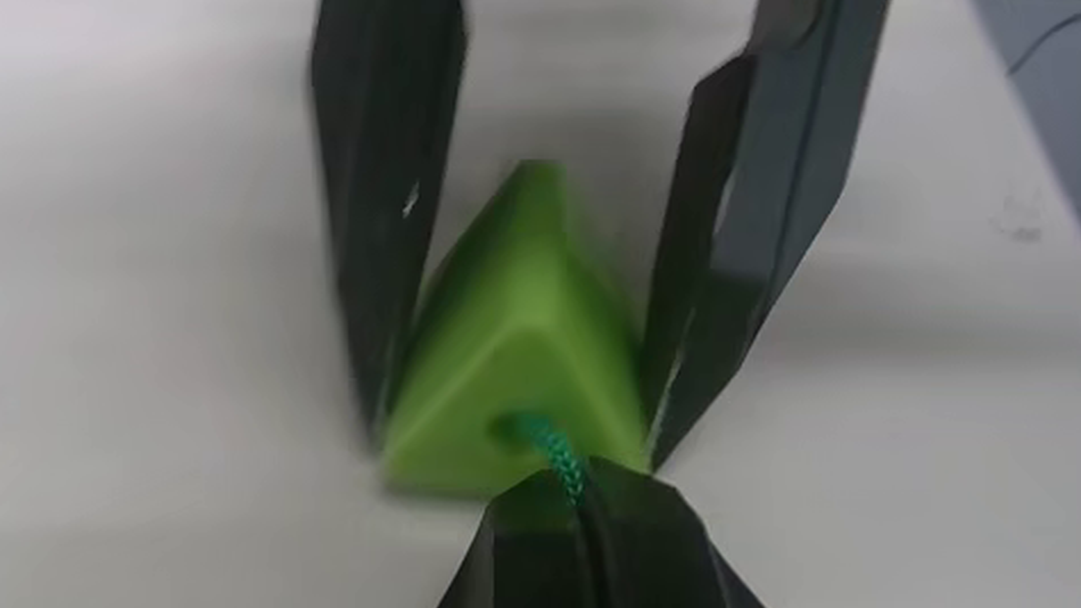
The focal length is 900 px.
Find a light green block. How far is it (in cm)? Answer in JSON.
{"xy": [526, 333], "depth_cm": 10.1}
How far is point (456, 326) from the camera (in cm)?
11.1
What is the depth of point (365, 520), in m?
0.119
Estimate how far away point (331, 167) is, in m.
0.101
